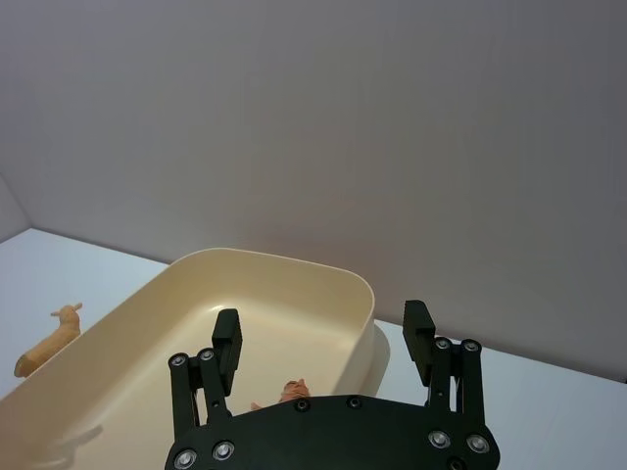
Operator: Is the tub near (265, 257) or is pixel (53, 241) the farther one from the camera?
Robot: pixel (53, 241)
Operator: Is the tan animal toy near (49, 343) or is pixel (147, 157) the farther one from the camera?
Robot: pixel (147, 157)
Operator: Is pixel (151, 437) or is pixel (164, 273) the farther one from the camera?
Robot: pixel (164, 273)
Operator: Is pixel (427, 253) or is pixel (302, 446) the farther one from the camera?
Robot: pixel (427, 253)
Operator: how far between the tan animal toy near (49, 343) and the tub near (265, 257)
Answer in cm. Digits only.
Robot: 24.2
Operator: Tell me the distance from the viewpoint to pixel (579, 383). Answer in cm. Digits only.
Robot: 33.4
